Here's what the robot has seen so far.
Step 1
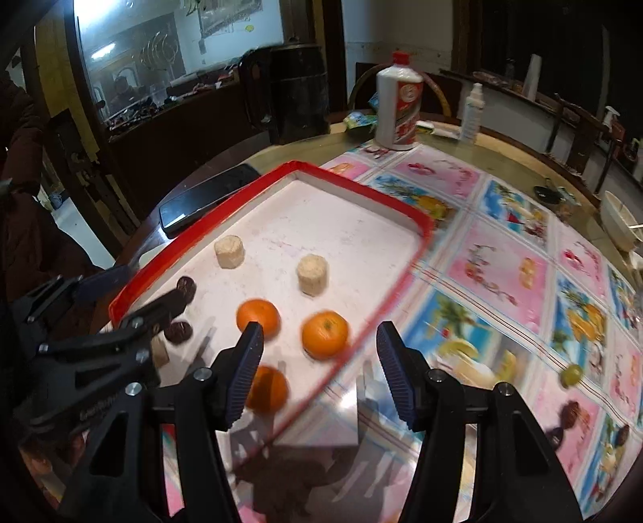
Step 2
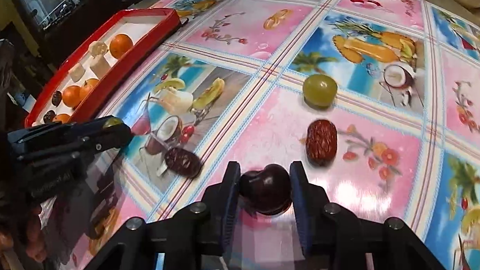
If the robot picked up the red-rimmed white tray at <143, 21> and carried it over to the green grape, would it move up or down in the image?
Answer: down
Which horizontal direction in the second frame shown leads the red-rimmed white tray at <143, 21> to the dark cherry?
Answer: right
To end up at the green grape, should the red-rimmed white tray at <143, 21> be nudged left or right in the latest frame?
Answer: right
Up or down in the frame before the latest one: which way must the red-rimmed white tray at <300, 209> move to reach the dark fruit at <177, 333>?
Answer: down
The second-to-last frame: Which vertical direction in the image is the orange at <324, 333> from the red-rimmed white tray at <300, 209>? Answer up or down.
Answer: down
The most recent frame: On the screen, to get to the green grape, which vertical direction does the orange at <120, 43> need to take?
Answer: down
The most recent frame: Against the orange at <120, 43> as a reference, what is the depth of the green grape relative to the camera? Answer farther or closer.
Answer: closer
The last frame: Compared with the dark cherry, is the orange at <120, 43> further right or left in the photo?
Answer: left
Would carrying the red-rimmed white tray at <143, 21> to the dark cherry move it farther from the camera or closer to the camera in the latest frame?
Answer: closer
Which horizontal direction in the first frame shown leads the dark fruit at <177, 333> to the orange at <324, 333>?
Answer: right
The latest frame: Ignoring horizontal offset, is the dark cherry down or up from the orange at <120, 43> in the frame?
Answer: down
